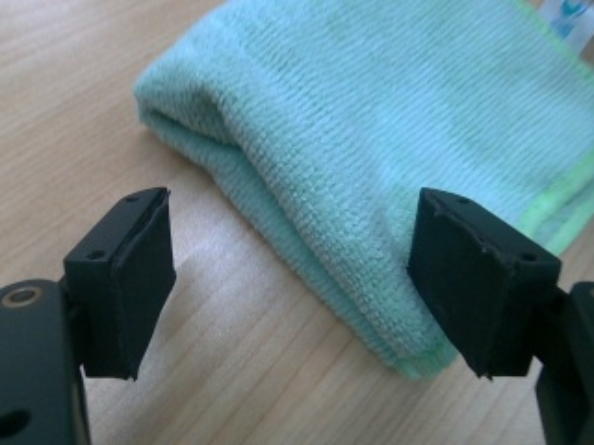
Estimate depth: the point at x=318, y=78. Maybe 12.0 centimetres.
